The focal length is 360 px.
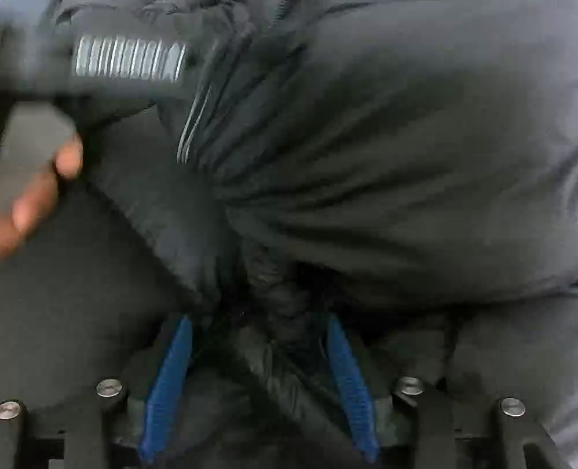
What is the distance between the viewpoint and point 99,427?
0.191 feet

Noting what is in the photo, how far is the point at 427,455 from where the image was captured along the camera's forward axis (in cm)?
5.5

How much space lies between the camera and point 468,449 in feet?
0.202

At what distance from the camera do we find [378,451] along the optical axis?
0.062 meters

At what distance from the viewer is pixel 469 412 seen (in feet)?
0.224

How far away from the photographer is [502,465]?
50 mm

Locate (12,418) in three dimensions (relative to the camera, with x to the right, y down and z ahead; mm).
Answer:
(-60, 42, 54)

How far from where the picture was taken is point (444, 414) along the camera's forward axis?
0.066 m

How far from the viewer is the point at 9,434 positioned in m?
0.049

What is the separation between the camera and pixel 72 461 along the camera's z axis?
0.047 metres
